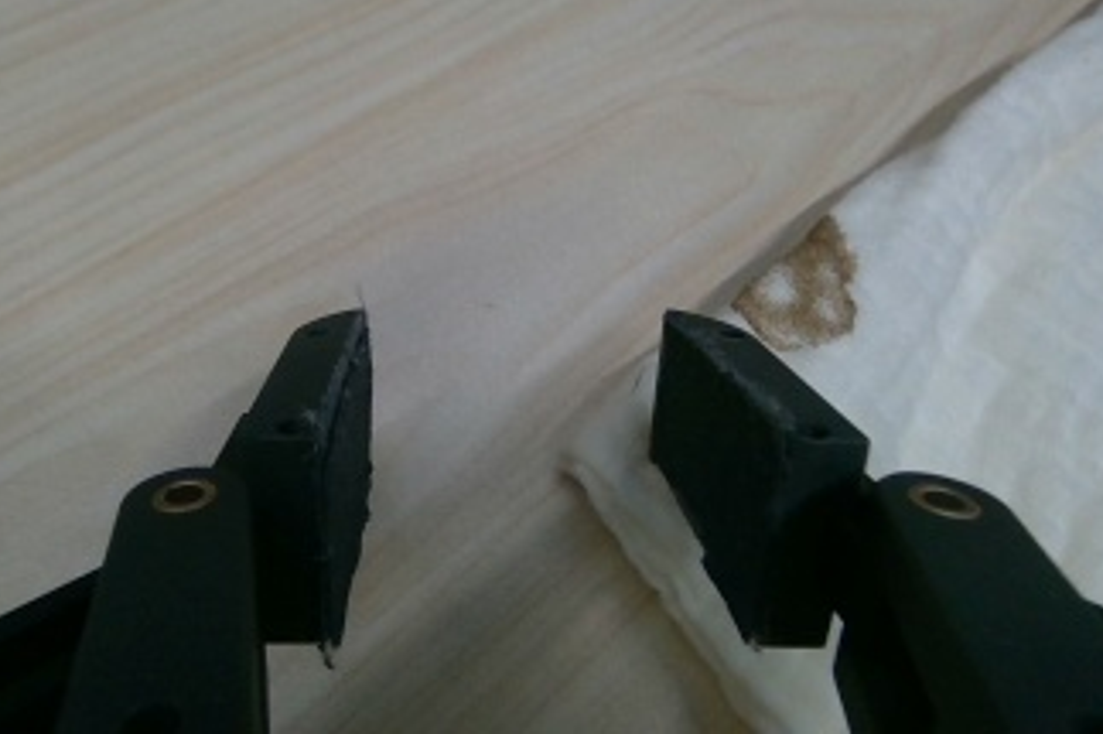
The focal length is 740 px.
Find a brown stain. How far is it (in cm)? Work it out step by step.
Position in the image: (793, 305)
Edges: (781, 260), (845, 331)
Size in the image = sqrt((845 - 781)^2 + (331 - 260)^2) = 96 px
True size: about 1.7 cm
Distance from the camera = focal length * true size / size in the image = 740 * 1.7 / 96 = 13.1 cm
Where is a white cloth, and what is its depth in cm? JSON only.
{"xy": [995, 370], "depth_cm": 12.6}
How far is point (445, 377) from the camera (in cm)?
12.4
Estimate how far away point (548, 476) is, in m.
0.116
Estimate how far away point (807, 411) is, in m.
0.073
